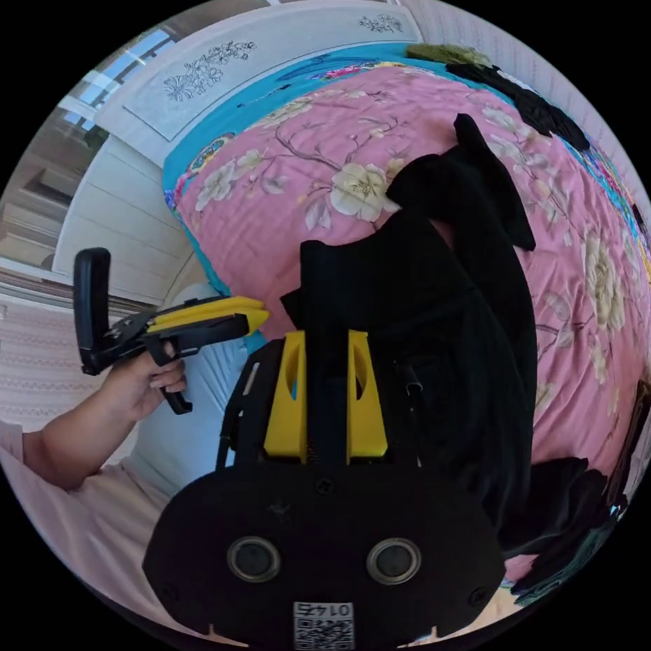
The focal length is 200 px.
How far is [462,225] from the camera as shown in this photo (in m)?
0.147

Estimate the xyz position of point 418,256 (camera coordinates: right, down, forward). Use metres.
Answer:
(0.079, -0.060, 0.152)

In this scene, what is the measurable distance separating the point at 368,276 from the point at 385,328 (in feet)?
0.158

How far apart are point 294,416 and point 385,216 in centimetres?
19.6

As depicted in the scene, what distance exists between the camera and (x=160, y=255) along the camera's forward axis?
0.999 metres

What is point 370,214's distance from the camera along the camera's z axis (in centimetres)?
18.1

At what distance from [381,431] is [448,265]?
146 millimetres

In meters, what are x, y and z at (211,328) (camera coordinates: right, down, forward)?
(-0.094, 0.002, 0.145)

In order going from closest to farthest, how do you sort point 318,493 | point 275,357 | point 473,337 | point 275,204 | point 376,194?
point 318,493 < point 275,357 < point 473,337 < point 376,194 < point 275,204

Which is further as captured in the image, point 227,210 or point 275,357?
point 227,210

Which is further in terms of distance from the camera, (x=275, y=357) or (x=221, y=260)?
(x=221, y=260)

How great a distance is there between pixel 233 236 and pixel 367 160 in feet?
0.657

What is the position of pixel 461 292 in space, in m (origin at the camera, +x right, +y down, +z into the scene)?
(0.112, -0.028, 0.137)

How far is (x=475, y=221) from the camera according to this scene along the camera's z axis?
13.9 centimetres

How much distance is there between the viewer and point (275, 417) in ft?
0.224

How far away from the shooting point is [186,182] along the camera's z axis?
327 mm

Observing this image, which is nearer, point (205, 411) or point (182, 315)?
point (182, 315)

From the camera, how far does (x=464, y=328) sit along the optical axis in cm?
13.5

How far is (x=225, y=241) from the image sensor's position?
24.4 centimetres

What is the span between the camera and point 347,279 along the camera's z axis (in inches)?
6.51

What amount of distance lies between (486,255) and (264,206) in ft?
0.848

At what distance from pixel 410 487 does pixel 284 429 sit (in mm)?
46

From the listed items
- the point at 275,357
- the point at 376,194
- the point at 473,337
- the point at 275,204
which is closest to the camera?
the point at 275,357
